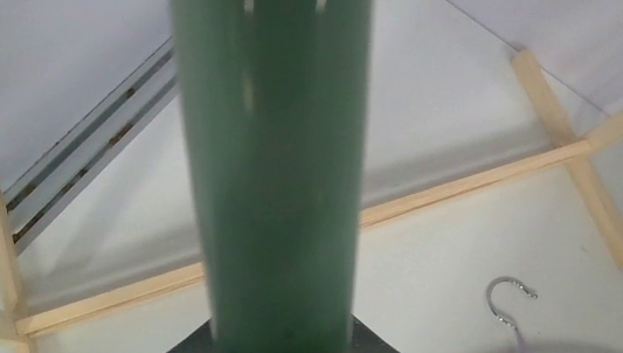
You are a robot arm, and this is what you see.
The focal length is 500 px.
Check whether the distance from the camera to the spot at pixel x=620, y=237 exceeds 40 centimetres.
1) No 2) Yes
2
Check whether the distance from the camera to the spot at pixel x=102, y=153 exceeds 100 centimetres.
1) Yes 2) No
2
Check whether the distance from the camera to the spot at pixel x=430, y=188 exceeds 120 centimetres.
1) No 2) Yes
1
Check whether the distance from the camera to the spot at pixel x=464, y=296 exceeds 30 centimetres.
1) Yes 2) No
1
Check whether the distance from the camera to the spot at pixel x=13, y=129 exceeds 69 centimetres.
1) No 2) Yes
1
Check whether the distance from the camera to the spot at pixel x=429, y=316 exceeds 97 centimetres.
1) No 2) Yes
1
